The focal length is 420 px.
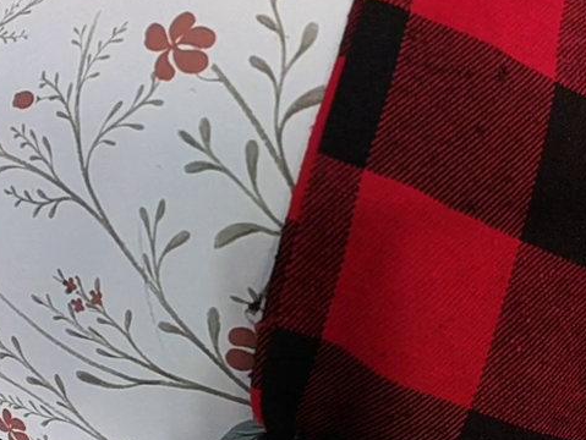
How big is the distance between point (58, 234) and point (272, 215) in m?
0.058

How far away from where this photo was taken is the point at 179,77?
0.095 metres

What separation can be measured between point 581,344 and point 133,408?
0.113 metres

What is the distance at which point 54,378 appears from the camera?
0.100 meters

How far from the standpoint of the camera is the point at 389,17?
0.087 metres

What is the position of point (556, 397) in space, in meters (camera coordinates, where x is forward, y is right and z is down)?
(0.076, 0.060, 0.040)

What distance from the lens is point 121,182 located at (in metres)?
0.097

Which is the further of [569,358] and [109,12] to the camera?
[109,12]

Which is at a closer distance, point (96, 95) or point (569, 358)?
point (569, 358)

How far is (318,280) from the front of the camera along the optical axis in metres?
0.089

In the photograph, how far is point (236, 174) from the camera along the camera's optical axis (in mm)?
94

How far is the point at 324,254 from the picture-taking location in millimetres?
89

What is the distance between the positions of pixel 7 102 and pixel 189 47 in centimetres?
6.0

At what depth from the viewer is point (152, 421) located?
9.7 cm

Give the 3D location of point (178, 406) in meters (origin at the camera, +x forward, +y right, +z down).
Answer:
(0.096, -0.029, 0.047)

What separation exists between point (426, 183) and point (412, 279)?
20 mm

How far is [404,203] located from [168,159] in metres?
0.055

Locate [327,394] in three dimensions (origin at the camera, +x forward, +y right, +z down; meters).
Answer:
(0.088, 0.008, 0.039)

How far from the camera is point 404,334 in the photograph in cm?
8.3

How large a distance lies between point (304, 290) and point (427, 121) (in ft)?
0.150
